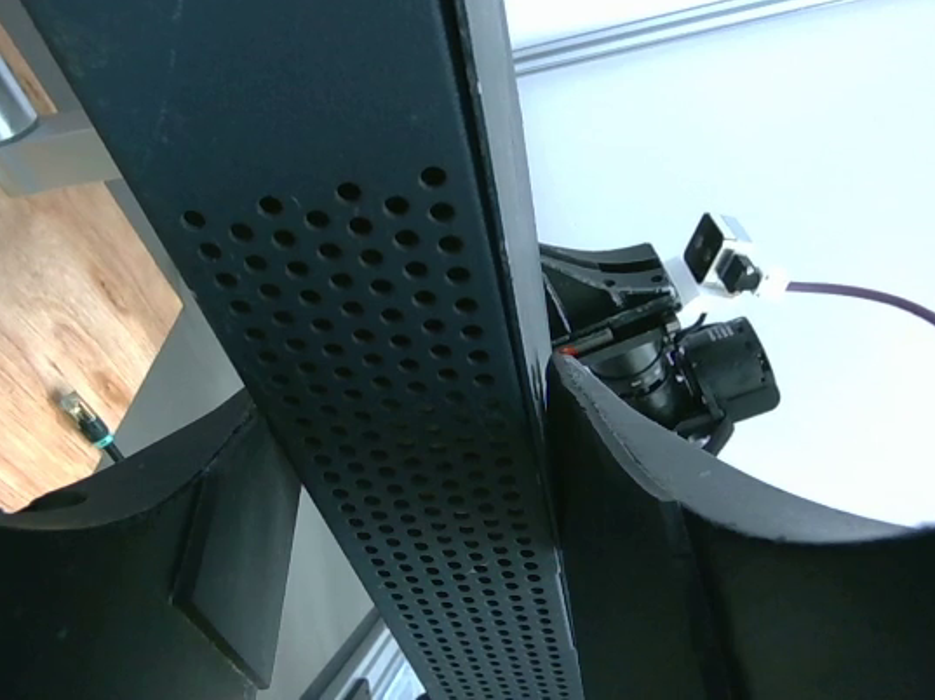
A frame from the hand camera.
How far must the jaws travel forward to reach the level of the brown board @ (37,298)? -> 170 mm
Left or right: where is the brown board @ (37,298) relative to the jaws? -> left
